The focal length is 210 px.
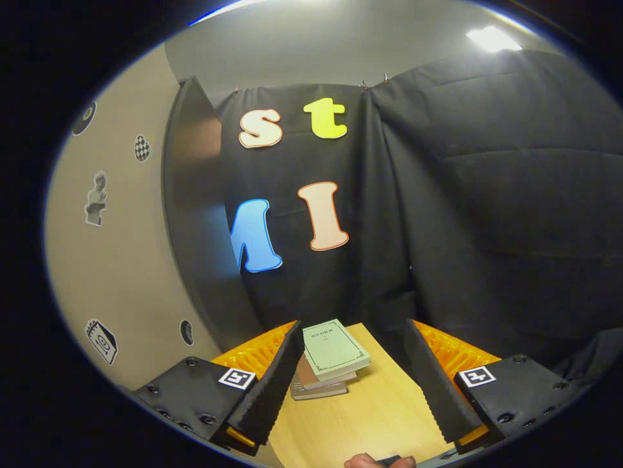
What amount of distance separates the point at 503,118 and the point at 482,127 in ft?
0.301

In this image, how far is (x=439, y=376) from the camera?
0.060 metres

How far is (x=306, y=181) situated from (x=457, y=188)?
57.1 centimetres

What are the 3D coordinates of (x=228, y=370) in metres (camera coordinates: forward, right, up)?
(0.072, -0.044, -0.071)

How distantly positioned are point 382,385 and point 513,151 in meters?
0.884

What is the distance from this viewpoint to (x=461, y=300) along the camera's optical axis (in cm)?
54.5

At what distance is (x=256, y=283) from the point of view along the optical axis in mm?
786

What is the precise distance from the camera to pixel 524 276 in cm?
34.6

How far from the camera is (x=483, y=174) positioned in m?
0.449

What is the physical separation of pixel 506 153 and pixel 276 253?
90.4 centimetres

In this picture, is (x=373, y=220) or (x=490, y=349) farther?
(x=373, y=220)

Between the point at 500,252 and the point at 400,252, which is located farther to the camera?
the point at 400,252

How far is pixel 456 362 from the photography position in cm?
6.7

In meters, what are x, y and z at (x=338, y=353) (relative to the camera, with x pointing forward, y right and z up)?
(0.494, 0.059, -0.382)

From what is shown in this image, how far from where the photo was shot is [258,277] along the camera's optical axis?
0.787 m

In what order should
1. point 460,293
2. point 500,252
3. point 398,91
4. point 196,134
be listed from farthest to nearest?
point 398,91, point 460,293, point 500,252, point 196,134

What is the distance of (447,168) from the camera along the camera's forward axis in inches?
22.28

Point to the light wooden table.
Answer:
(365, 416)
